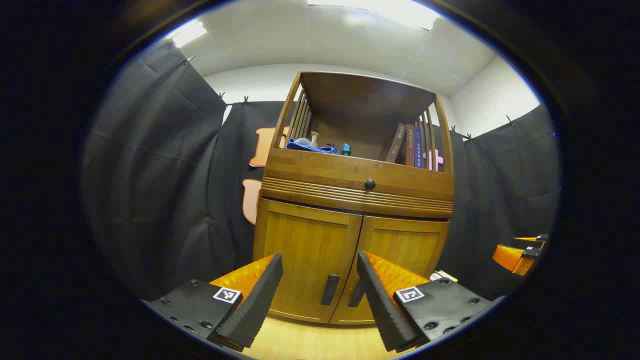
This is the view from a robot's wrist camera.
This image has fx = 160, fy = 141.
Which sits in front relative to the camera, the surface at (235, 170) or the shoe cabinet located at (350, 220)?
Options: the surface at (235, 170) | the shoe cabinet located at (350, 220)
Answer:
the shoe cabinet located at (350, 220)
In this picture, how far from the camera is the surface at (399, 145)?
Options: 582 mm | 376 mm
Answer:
582 mm
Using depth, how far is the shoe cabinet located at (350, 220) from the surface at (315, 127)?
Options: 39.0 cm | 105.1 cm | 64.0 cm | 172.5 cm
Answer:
64.0 cm
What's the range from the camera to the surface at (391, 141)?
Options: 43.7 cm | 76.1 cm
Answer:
76.1 cm
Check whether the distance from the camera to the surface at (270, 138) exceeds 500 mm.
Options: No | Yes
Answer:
Yes
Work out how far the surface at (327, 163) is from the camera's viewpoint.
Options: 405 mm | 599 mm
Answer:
405 mm
